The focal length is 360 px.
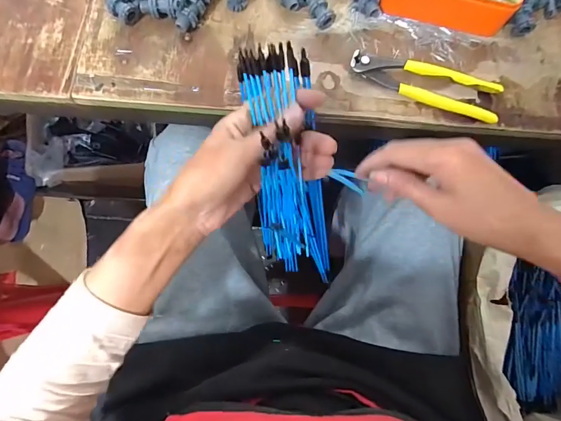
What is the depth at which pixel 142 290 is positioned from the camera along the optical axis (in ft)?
0.993

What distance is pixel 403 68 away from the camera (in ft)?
1.298

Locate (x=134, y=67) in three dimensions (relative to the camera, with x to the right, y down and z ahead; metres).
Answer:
(-0.160, -0.158, 0.392)

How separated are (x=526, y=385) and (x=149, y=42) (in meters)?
0.875

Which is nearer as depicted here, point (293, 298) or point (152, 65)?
point (152, 65)

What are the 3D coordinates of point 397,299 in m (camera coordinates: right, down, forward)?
(0.143, 0.107, 0.453)

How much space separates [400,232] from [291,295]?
65.5 centimetres

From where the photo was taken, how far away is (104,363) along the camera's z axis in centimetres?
31.7

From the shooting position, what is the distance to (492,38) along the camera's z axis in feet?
1.345

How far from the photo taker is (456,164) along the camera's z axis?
26.4cm

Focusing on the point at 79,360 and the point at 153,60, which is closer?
the point at 79,360

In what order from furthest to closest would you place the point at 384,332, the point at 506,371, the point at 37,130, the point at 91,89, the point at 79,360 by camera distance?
the point at 37,130, the point at 506,371, the point at 384,332, the point at 91,89, the point at 79,360

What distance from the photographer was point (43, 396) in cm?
29.2

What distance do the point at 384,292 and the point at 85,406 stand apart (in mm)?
329

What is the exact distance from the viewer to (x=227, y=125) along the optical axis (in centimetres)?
29.6

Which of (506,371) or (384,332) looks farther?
(506,371)

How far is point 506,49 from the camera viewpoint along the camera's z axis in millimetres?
409

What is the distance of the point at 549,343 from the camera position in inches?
28.82

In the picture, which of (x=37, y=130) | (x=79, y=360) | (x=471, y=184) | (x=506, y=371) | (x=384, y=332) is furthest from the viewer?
(x=37, y=130)

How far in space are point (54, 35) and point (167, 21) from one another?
0.126 m

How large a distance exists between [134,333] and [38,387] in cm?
7.5

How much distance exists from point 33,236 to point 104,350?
3.111 ft

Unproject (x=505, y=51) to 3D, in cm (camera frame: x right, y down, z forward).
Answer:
(26.0, -18.4, 40.9)
